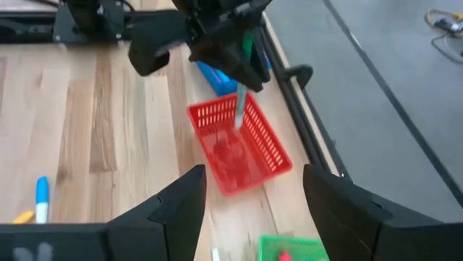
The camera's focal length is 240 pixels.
In the gripper's forward direction, the gap from the tips to the red basket at (248, 158) measures 10.4 inches.
I can touch the blue marker at (42, 182) with my fingertips by moving 10.9 inches left, 4.9 inches down and 7.2 inches forward.
